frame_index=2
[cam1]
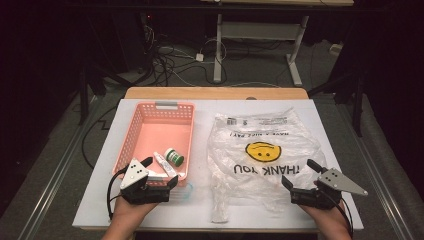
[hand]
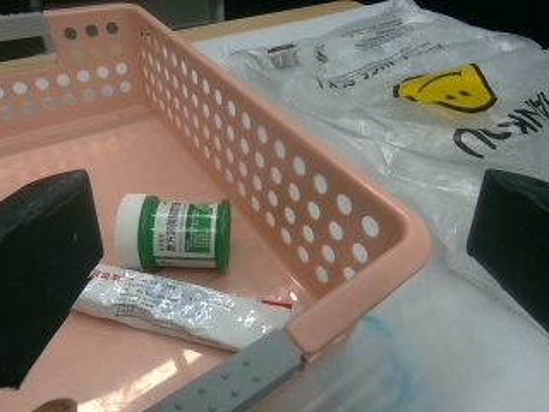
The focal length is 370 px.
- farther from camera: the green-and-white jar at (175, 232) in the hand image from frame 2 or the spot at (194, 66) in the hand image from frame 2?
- Comparing the spot at (194, 66) in the hand image from frame 2 and the green-and-white jar at (175, 232) in the hand image from frame 2, the more distant object is the spot at (194, 66) in the hand image from frame 2.
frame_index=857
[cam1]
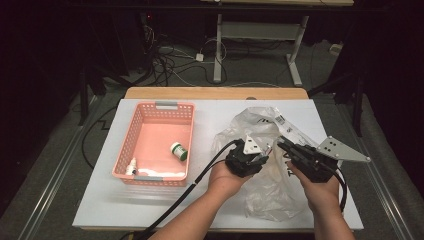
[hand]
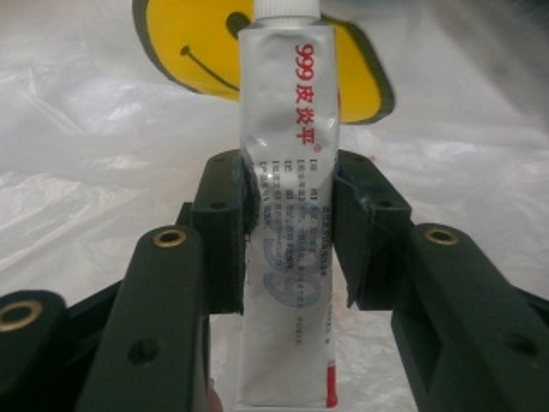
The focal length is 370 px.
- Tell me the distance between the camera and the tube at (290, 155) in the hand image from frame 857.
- The range from the camera to the tube at (290, 155) in the hand image from frame 857 is 9.1 cm.
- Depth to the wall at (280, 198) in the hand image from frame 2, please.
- The wall at (280, 198) in the hand image from frame 2 lies at roughly 19.4 cm from the camera.
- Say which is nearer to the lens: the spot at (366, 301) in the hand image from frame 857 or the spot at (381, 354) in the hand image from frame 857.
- Depth-wise, of the spot at (366, 301) in the hand image from frame 857 and the spot at (381, 354) in the hand image from frame 857, the nearer is the spot at (366, 301) in the hand image from frame 857.
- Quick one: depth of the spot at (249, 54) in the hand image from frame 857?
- The range from the camera to the spot at (249, 54) in the hand image from frame 857 is 8.4 cm.
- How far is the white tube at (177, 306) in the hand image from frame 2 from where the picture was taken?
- The distance between the lens and the white tube at (177, 306) in the hand image from frame 2 is 17.6 cm.
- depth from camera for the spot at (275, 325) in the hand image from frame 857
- The range from the camera to the spot at (275, 325) in the hand image from frame 857 is 10.3 cm.
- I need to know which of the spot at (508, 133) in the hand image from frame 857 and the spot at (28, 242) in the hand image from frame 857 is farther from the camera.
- Ranking the spot at (508, 133) in the hand image from frame 857 and the spot at (28, 242) in the hand image from frame 857 by depth, the farther comes out as the spot at (508, 133) in the hand image from frame 857.
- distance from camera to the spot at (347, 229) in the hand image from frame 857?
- The distance between the lens and the spot at (347, 229) in the hand image from frame 857 is 9.3 cm.
